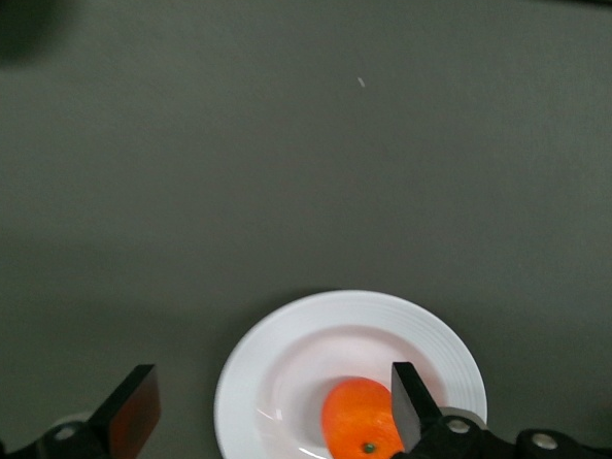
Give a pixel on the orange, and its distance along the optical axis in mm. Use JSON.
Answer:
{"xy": [359, 423], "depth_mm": 296}

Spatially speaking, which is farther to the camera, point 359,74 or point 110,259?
point 110,259

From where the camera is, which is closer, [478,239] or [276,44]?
[276,44]

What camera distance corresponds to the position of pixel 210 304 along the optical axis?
13.42 inches

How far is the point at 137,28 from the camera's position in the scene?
1.012 feet

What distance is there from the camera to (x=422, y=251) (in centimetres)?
33.2

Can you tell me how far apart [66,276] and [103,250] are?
0.138 feet

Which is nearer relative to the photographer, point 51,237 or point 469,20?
point 469,20

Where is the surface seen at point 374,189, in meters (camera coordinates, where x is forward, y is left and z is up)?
(0.325, -0.055, 0.032)

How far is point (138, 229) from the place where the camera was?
1.089ft

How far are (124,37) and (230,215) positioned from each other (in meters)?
0.159

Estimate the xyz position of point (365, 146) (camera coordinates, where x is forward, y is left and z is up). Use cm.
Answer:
(32.1, -4.7, 6.6)

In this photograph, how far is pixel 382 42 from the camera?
30.9cm

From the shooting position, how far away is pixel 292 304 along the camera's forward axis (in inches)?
12.07

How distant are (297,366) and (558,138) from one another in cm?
28.1

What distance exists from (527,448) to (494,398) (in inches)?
11.69

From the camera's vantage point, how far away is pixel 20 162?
32.4 cm

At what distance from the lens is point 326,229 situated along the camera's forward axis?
1.084 ft
